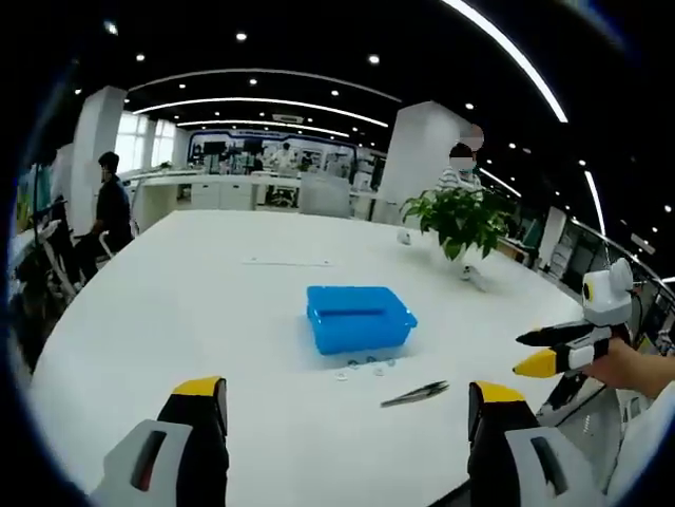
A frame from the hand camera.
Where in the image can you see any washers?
column 370, row 359
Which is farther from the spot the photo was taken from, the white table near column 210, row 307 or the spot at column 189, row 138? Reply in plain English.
Of the pair the white table near column 210, row 307 and the spot at column 189, row 138, the one farther out is the spot at column 189, row 138.
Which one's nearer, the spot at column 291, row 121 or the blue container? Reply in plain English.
Checking the spot at column 291, row 121 against the blue container, the one with less depth is the blue container.
